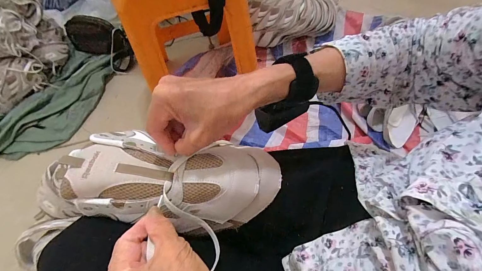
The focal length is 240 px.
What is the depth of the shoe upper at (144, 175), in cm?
29.7
